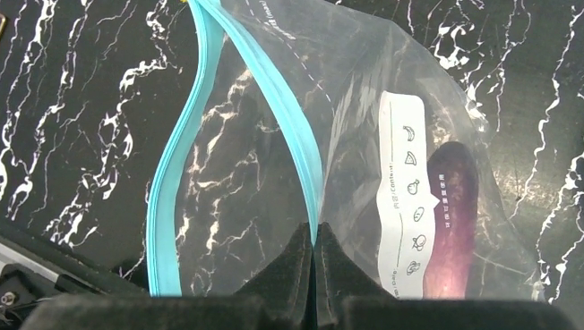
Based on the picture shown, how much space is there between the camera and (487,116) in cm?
32.8

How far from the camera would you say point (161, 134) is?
429 millimetres

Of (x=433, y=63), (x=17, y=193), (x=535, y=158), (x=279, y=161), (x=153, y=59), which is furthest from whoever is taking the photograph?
(x=17, y=193)

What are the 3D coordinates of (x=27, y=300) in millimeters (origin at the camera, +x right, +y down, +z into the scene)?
(-303, 156, 457)

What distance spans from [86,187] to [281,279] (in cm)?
43.0

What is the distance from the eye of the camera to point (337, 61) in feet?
1.228

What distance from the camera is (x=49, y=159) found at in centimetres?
47.5

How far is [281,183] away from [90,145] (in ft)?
0.774

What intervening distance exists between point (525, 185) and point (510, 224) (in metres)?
0.035

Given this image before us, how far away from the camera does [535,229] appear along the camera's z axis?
1.004 ft

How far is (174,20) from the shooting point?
441 mm

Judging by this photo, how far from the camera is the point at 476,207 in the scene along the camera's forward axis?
0.319m

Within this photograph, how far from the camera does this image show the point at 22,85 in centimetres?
50.1

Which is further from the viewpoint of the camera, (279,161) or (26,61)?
(26,61)

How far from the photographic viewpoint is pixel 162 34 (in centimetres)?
44.3

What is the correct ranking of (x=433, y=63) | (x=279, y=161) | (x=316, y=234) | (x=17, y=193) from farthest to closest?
(x=17, y=193) > (x=279, y=161) > (x=433, y=63) > (x=316, y=234)

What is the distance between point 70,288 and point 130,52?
277 mm

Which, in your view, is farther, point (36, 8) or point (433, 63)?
point (36, 8)

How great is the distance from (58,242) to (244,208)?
23.4 cm

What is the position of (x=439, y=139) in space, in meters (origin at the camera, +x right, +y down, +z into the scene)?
(0.130, -0.023, 0.335)

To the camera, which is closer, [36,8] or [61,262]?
[61,262]

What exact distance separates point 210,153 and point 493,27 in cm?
29.4

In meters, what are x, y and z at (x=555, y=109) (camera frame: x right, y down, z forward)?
(0.222, -0.047, 0.312)
